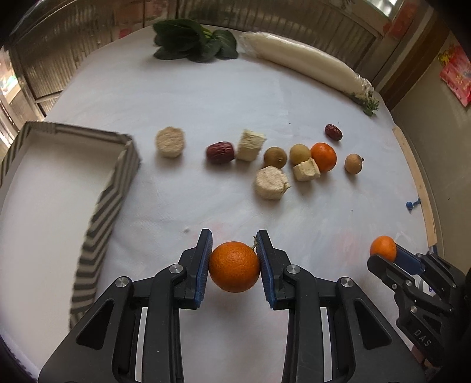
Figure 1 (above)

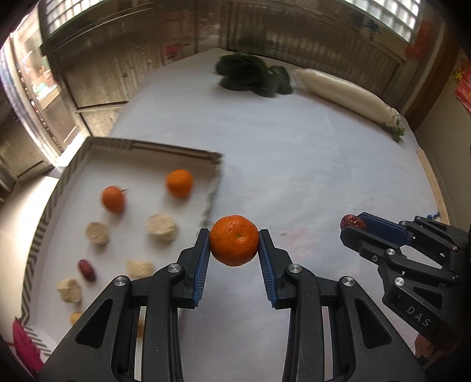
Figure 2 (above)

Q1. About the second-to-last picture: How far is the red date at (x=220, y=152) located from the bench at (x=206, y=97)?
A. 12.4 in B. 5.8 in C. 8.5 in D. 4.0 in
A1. D

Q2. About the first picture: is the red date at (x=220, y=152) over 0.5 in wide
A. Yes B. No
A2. A

